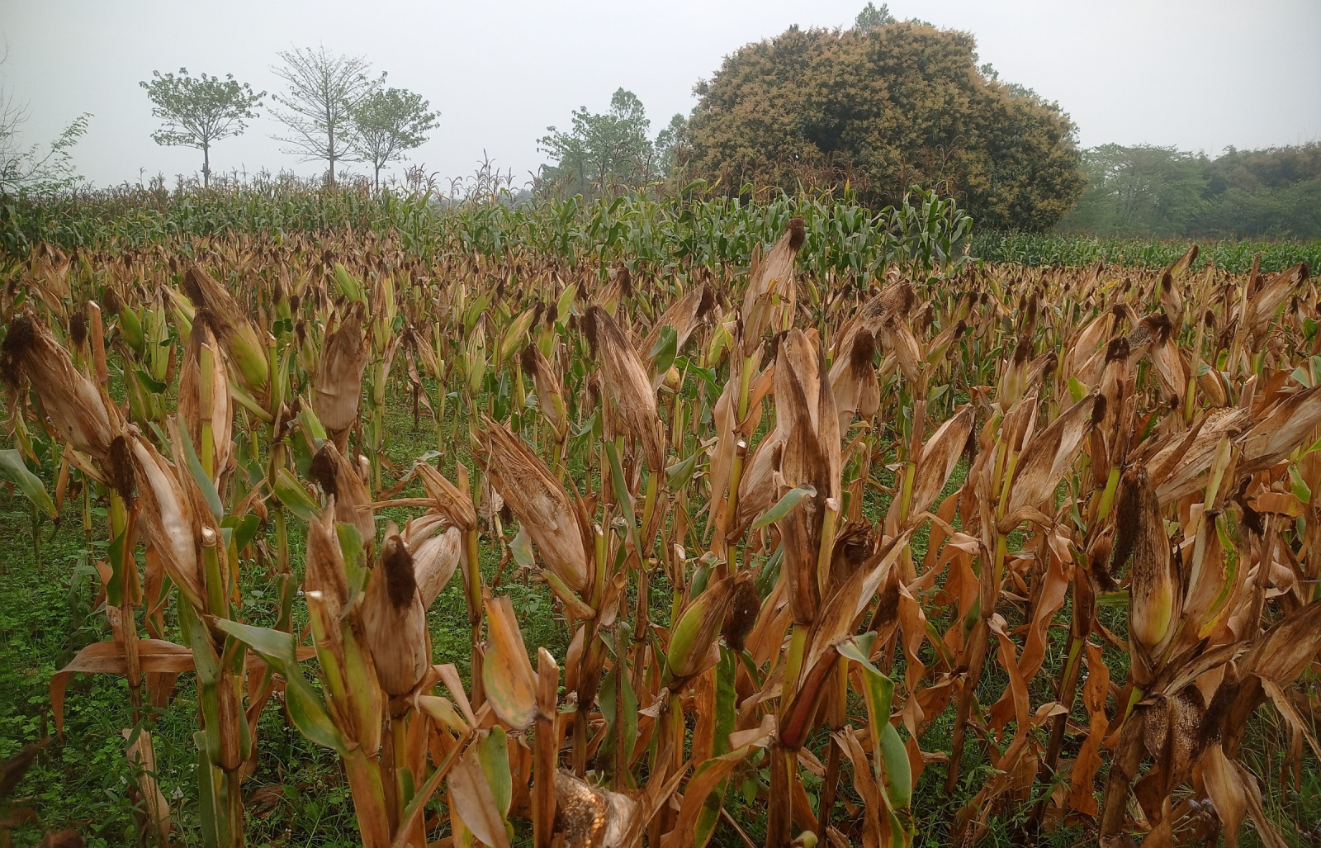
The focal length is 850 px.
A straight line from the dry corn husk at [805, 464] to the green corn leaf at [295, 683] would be 55.1 cm long.
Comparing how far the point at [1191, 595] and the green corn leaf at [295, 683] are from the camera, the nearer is the green corn leaf at [295, 683].
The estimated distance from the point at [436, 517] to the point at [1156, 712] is 95.3 cm.
